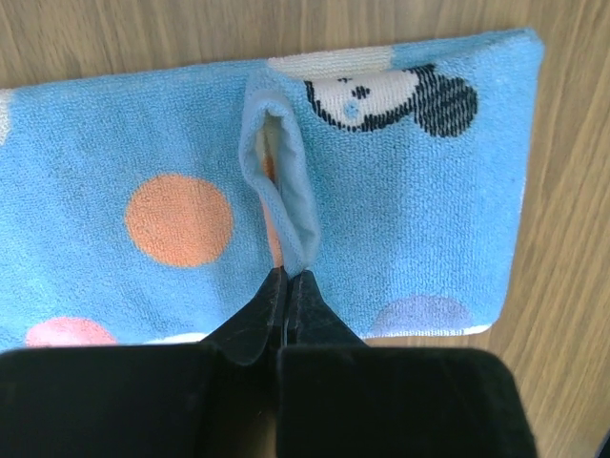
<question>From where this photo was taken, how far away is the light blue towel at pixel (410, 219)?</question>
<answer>Approx. 15.4 cm</answer>
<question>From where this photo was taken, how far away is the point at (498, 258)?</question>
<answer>Approx. 16.8 cm</answer>
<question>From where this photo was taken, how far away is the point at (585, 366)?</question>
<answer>Approx. 24.0 cm</answer>
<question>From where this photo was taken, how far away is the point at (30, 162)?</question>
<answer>Approx. 14.6 cm</answer>
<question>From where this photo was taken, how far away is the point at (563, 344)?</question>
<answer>Approx. 22.8 cm</answer>
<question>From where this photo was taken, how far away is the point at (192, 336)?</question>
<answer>Approx. 19.5 cm</answer>
